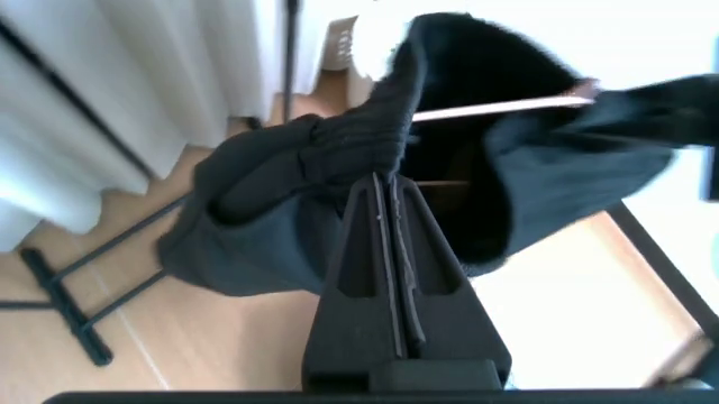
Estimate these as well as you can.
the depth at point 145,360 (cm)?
103.1 cm.
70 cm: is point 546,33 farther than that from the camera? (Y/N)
Y.
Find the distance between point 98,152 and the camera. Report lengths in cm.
83.7 cm.
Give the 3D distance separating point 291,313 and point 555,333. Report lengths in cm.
93.6 cm.
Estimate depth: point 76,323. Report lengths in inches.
39.6 in.
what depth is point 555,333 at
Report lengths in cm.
129.7 cm.
